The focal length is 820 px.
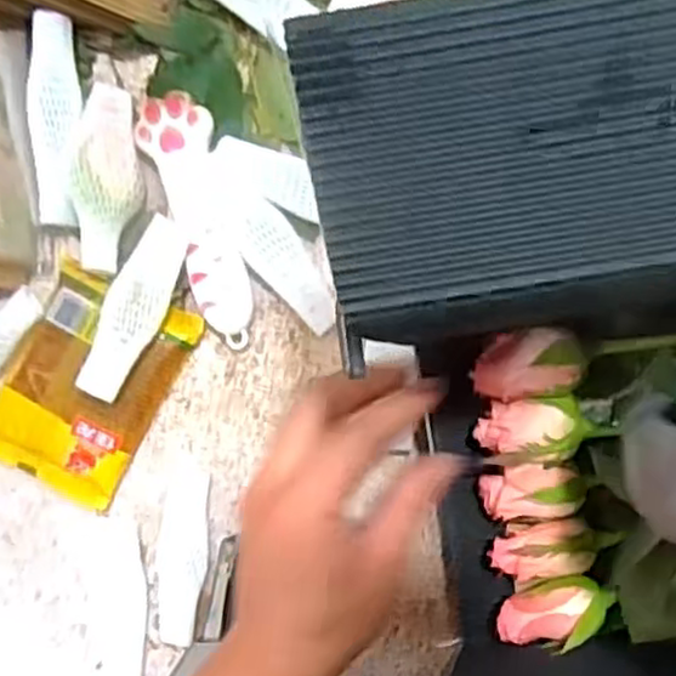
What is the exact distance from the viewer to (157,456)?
0.441 m

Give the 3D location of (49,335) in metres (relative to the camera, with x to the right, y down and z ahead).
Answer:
(-0.138, 0.004, 0.451)

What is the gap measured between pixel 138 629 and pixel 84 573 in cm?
4.1

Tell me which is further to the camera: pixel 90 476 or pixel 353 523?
pixel 90 476

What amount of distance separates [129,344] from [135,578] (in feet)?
0.398

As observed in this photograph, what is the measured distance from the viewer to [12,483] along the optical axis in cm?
45.4

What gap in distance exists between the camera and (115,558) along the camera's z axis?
443 millimetres

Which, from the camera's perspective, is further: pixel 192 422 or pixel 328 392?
pixel 192 422

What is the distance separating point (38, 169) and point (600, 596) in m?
0.328

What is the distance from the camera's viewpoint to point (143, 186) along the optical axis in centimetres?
44.5

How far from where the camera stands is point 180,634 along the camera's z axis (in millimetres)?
425

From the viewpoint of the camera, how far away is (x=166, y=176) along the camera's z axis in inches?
17.19

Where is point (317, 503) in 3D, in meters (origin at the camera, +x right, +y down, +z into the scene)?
(-0.007, 0.063, 0.313)

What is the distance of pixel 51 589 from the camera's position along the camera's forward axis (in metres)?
0.450

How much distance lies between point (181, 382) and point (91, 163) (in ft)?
0.344

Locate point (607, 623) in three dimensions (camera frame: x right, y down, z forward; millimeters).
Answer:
(118, 126, 336)

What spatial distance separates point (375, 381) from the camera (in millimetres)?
342

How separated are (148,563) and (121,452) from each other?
5.8 centimetres

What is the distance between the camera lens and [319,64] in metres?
0.210

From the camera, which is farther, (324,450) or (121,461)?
(121,461)

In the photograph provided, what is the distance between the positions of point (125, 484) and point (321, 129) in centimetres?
28.3
